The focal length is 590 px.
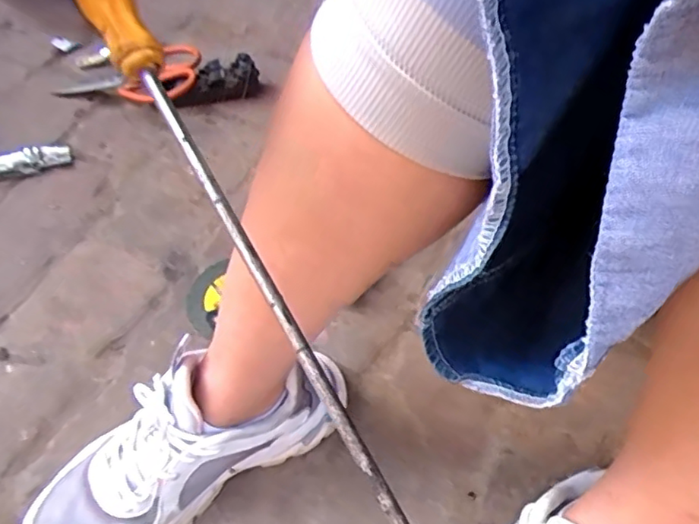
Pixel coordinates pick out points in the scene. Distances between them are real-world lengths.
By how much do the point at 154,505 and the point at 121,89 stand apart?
55.3 centimetres

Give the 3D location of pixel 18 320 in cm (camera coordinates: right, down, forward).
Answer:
(-33.0, 5.8, 59.0)

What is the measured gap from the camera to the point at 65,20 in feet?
0.881

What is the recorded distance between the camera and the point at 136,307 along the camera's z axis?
1.937 feet

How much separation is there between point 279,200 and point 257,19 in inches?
28.68

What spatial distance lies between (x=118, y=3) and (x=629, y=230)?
20.4 cm

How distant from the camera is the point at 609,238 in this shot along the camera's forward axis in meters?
0.171

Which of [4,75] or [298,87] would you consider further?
[4,75]

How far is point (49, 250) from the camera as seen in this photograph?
0.646 metres

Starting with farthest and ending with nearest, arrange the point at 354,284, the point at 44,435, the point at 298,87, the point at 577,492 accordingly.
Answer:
the point at 44,435 > the point at 577,492 > the point at 354,284 > the point at 298,87

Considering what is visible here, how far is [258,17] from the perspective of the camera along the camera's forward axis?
3.054 feet

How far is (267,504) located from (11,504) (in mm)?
215

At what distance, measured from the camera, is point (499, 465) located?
1.709 ft

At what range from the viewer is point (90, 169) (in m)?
0.745

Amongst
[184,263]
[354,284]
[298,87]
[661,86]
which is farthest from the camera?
[184,263]

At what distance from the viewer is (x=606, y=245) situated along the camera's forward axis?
172 mm

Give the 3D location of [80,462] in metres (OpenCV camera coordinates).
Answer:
(-0.210, 0.157, 0.463)

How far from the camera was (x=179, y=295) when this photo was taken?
61.1cm

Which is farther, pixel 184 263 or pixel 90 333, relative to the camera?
pixel 184 263

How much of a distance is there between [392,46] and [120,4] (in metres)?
0.109

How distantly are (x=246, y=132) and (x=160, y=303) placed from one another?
262mm

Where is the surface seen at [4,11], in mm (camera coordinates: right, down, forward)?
(-128, -93, 219)

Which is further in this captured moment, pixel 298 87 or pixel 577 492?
pixel 577 492
